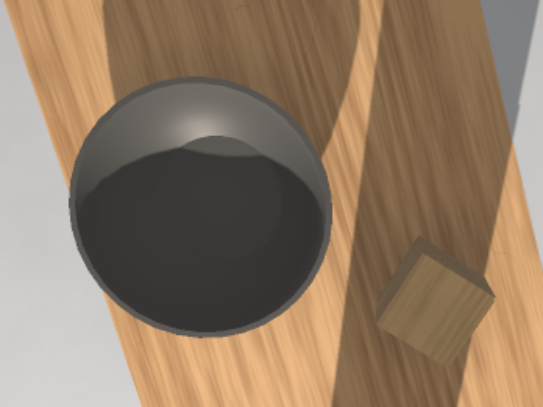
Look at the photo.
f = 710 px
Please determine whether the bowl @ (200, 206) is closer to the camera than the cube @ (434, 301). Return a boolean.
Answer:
false
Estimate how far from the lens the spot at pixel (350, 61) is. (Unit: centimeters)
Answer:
approx. 36.3 cm
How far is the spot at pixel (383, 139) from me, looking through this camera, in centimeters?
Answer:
approx. 36.6 cm
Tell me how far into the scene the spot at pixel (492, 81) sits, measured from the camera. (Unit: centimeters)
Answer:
approx. 35.3 cm
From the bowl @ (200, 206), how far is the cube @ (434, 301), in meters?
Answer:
approx. 0.133 m
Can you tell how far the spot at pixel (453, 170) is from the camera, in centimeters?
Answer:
approx. 36.3 cm
